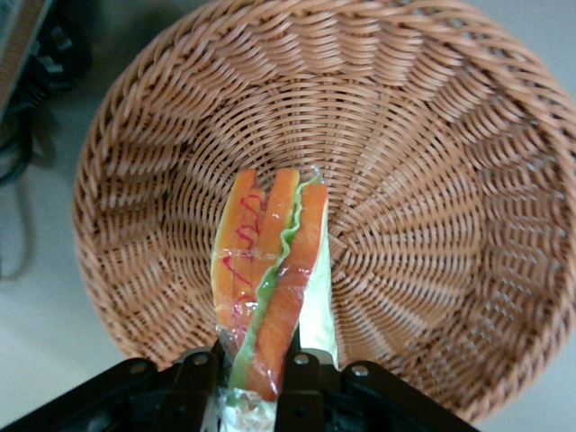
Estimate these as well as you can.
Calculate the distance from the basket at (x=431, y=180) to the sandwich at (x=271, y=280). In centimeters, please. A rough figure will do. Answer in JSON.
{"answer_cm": 14}
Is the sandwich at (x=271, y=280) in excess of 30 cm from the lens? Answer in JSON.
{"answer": false}
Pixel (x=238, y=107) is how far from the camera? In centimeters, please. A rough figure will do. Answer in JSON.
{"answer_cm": 21}
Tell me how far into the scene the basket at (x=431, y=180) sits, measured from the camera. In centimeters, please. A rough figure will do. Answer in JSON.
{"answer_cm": 22}
